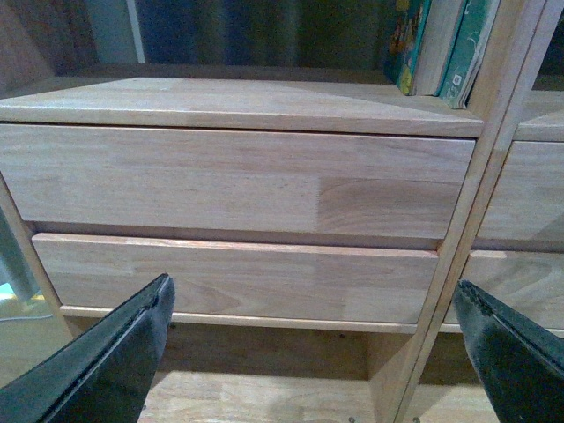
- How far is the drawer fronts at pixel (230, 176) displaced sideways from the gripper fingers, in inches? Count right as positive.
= -2.7
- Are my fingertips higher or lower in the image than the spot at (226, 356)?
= Higher
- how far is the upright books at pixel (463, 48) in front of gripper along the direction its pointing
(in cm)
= 35.9
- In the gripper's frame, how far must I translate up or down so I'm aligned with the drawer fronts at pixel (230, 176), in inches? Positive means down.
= +3.9
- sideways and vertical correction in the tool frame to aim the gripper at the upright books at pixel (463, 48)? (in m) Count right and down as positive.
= (+0.198, -0.036)
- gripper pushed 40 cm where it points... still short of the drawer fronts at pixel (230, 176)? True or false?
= False
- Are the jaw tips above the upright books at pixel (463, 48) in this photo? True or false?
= False
